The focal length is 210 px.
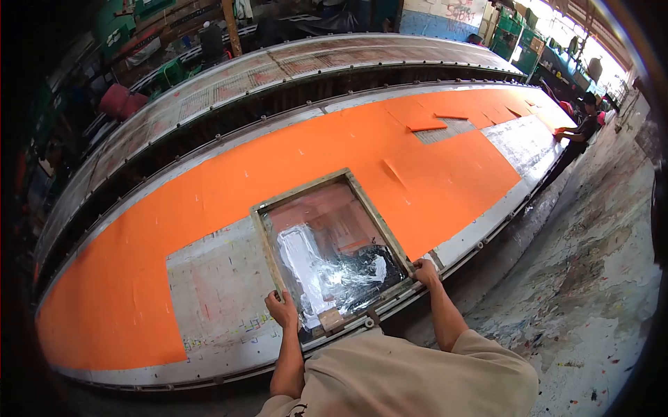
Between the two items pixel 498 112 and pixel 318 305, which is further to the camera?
pixel 498 112

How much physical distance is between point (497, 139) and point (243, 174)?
1.64 m

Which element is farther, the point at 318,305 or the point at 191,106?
the point at 191,106

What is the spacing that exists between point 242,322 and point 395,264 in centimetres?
60.4

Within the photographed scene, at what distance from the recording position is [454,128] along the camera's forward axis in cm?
115.5

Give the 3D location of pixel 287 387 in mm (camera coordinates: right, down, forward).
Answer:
(-125, 401, 361)

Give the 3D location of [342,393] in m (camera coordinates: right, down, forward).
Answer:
(0.002, 0.260, 0.230)

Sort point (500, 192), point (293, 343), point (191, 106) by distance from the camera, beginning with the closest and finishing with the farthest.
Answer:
point (293, 343) → point (500, 192) → point (191, 106)

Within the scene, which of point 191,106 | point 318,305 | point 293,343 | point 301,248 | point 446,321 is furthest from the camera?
point 191,106

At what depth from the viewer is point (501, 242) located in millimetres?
1542

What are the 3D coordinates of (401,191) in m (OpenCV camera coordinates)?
(0.270, -0.103, 0.936)

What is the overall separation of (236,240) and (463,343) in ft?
2.71

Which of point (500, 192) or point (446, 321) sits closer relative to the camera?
point (446, 321)

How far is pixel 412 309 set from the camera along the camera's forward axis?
1673 millimetres

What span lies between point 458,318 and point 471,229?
22.03 inches

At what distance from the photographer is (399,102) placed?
4.138ft

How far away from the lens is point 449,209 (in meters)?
0.91

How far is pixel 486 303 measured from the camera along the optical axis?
1140mm

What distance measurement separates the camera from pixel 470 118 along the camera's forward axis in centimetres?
123.1

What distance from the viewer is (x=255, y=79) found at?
4.793 feet

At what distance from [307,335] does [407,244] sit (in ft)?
1.69

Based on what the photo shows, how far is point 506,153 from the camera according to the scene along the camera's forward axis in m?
1.11

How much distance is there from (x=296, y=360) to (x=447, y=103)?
5.703 ft
